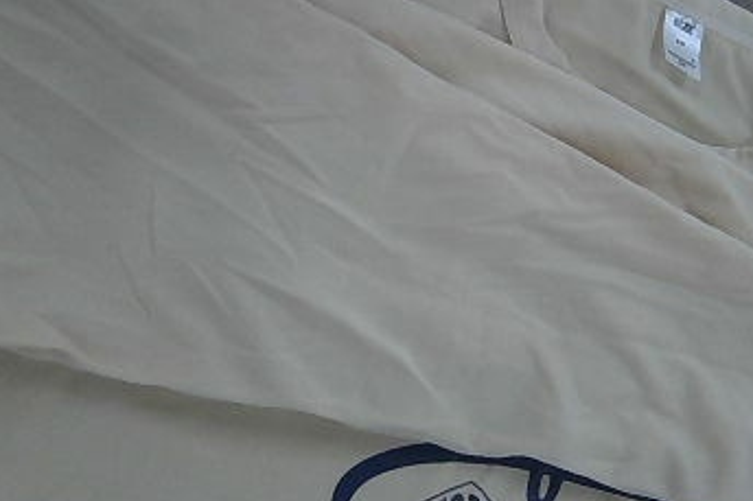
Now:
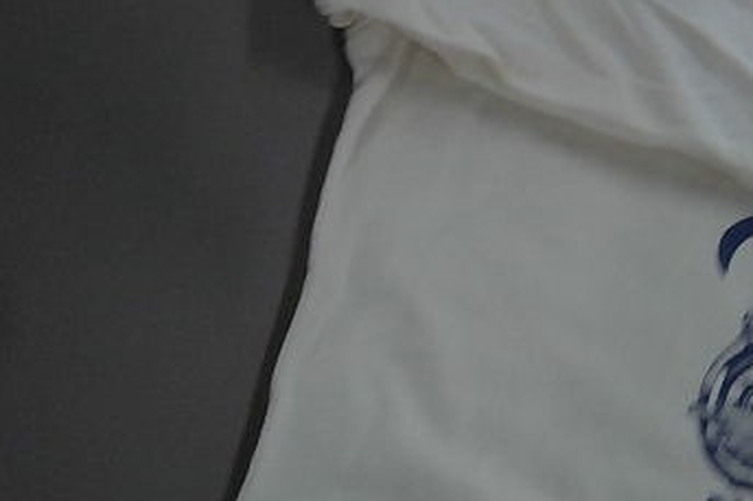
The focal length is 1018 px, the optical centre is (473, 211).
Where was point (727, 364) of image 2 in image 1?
out of view
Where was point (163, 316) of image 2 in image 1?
out of view
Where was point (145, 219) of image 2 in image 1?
out of view
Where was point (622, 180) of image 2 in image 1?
[223, 443]
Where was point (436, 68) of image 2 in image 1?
[6, 358]
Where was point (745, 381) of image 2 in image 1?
out of view
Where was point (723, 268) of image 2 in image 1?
out of view
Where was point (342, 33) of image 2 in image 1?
out of view
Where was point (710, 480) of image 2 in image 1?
out of view
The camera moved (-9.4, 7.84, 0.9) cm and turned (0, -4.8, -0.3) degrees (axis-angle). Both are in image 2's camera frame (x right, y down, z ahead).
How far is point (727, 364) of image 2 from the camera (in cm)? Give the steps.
Same point in image 1: out of view, so can't triangulate
Estimated depth ≈ 31.2 cm
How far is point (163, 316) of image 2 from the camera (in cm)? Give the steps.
Same point in image 1: out of view, so can't triangulate
Estimated depth ≈ 24.6 cm
